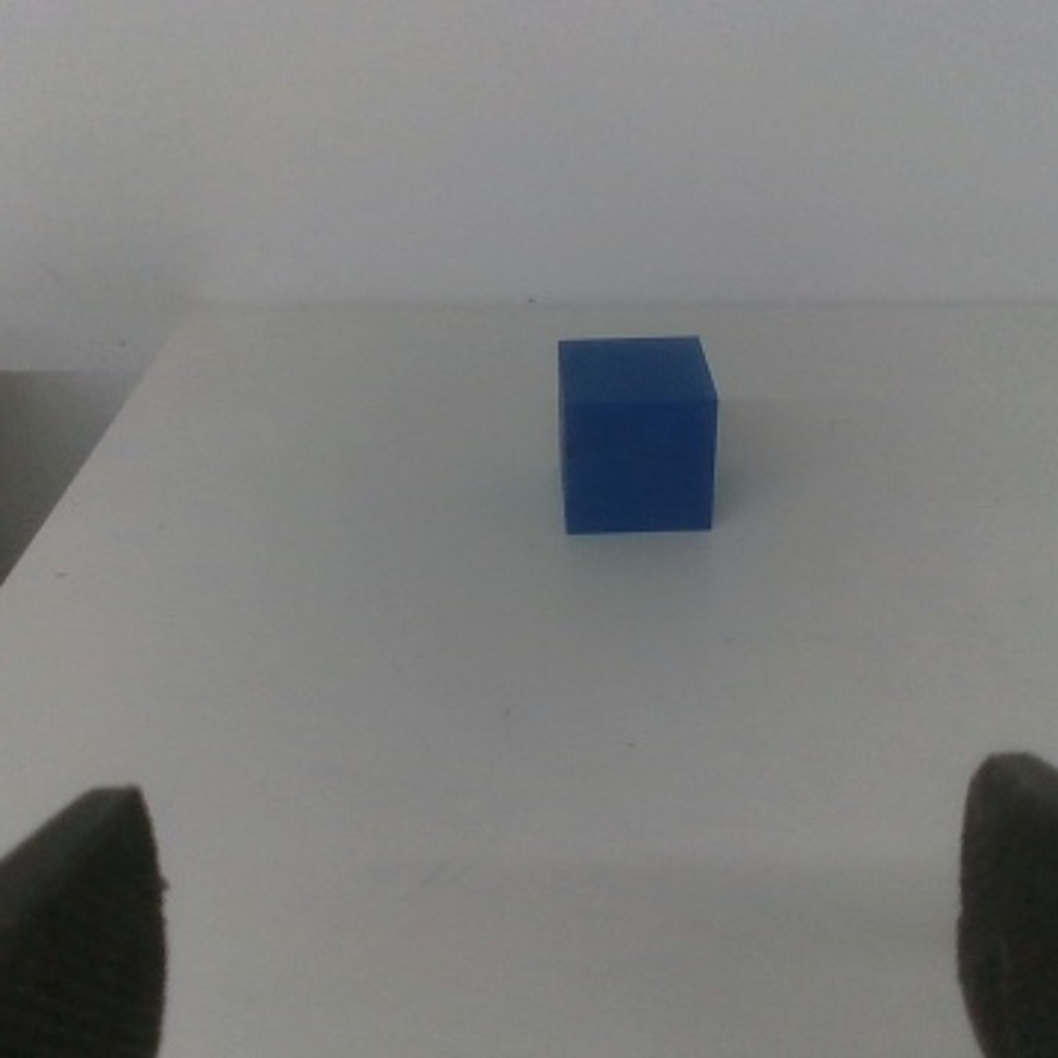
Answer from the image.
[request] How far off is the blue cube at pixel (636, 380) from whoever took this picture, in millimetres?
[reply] Roughly 438 millimetres from the viewpoint.
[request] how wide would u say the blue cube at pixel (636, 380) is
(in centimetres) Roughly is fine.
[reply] Roughly 5 centimetres.
